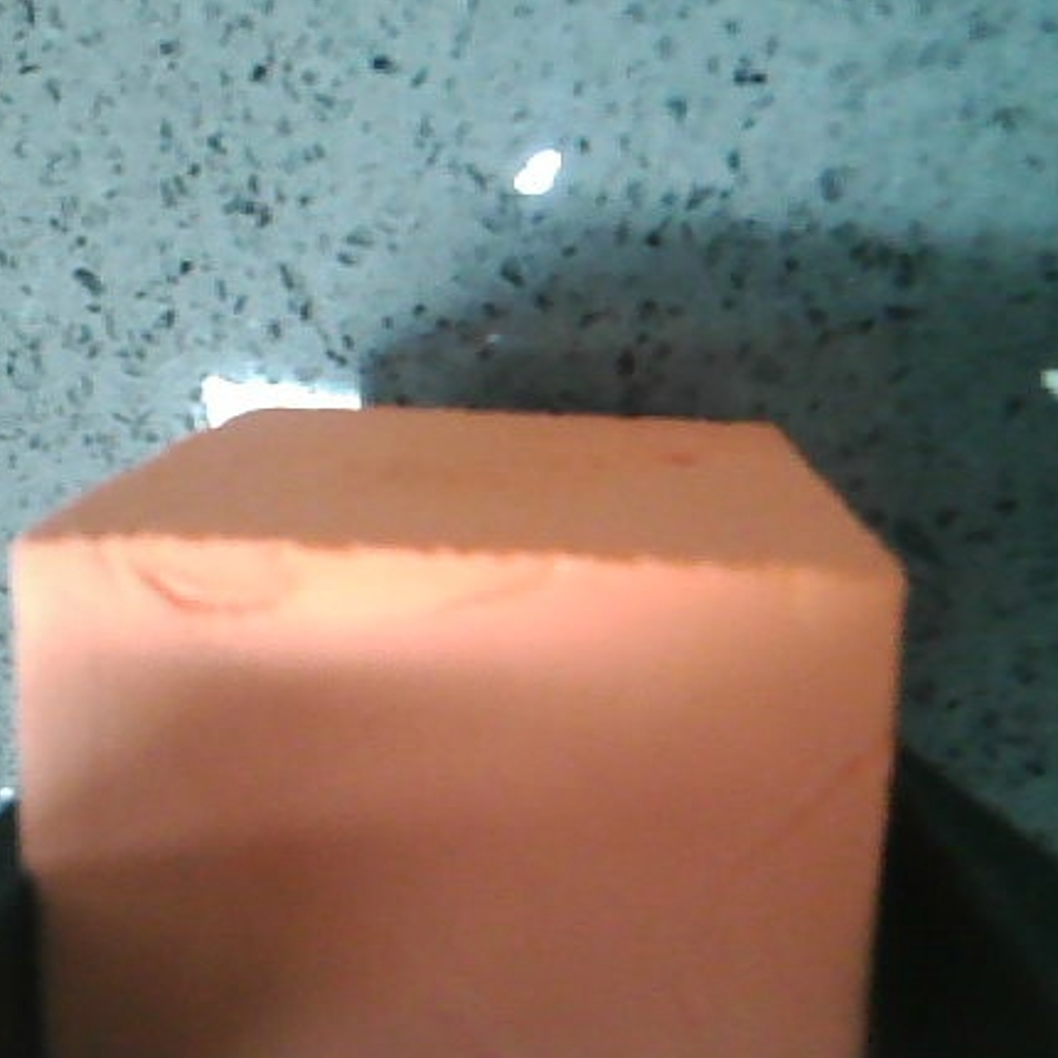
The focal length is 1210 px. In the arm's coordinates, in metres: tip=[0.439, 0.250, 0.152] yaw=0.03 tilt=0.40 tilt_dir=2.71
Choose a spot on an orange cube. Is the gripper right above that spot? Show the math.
Orange cube: pixel (456, 741)
Where the gripper would land: (498, 796)
Error right in the image ≈ 0.011 m (measured in the arm's xy plane; from this camera angle, the point appears left of the landing spot)
Error up in the image ≈ 0.023 m
Image right, in the arm's axes = (cos(yaw), sin(yaw)) = (cos(0.03), sin(0.03)) = (1.000, 0.030)
Image up, in the arm's axes = (-sin(yaw), cos(yaw)) = (-0.030, 1.000)
Move = error right × image right + error up × image up = 0.011 × (1.000, 0.030) + 0.023 × (-0.030, 1.000) = (0.010, 0.023) m
New position = tip + move = (0.439, 0.250) + (0.010, 0.023) = (0.449, 0.273) m
Distance to move = √(0.010² + 0.023²) = 0.025 m
Lined up (within 0.02 m)? 0.025 ≥ 0.02, so no
